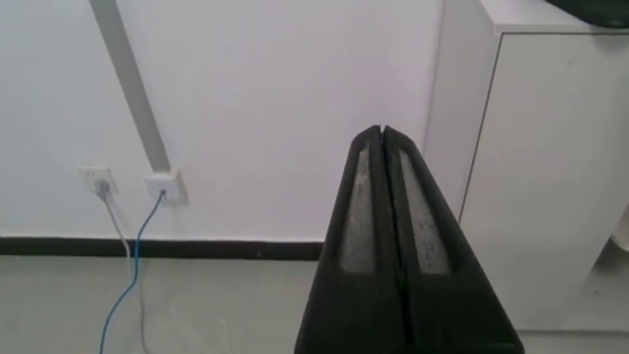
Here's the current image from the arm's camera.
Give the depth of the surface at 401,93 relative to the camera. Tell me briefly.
From where the picture was taken, the surface at 401,93 is about 69.0 cm away.
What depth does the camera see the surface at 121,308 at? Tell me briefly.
Relative to the camera, the surface at 121,308 sits at a depth of 92.1 cm.
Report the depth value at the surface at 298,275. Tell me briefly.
The camera sees the surface at 298,275 at a depth of 94.7 cm.
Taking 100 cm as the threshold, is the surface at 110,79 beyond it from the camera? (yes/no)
No.
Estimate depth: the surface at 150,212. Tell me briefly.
Relative to the camera, the surface at 150,212 sits at a depth of 90.3 cm.
